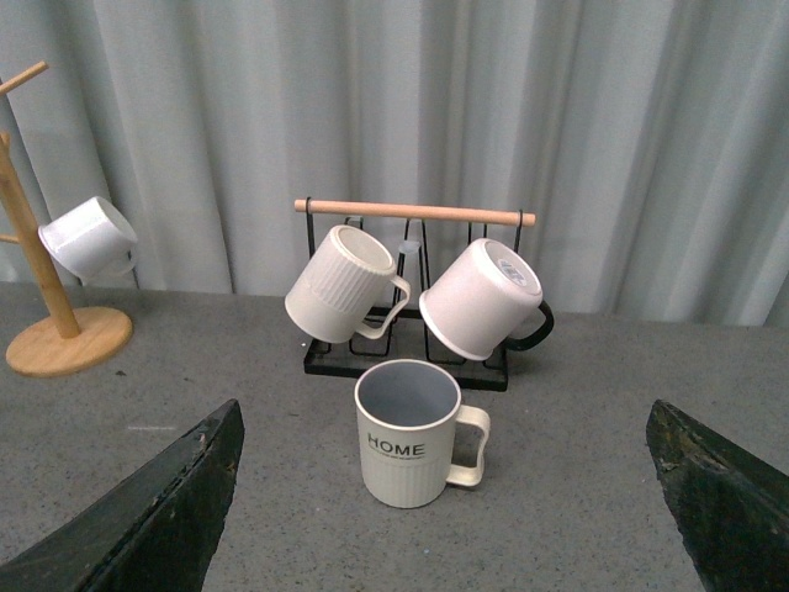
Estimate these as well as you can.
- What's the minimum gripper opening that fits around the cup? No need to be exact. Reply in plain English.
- Close to 99 mm.
